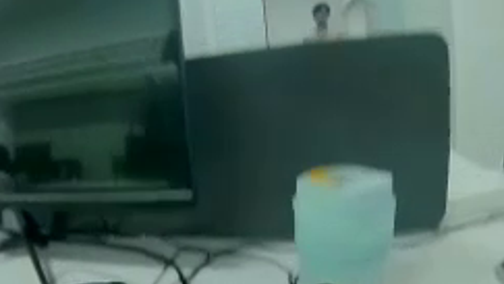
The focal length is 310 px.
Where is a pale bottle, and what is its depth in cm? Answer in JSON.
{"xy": [345, 220], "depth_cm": 23.9}
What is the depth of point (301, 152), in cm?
40.1
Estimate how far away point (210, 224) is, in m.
0.457
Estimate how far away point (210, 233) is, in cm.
46.0
